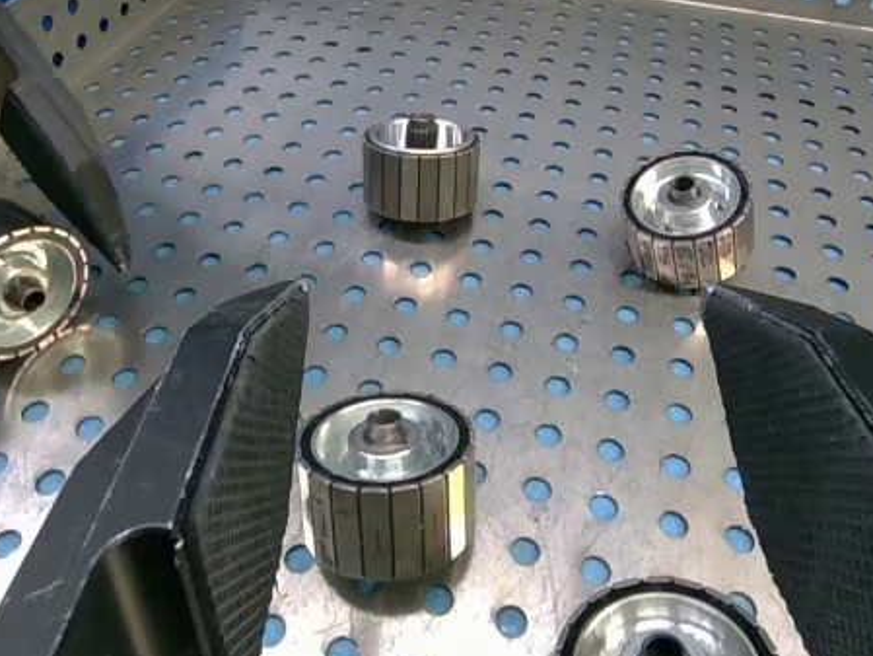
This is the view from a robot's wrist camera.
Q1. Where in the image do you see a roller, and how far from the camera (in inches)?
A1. (384, 483), 6 inches

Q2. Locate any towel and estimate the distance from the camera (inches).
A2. Not in the image.

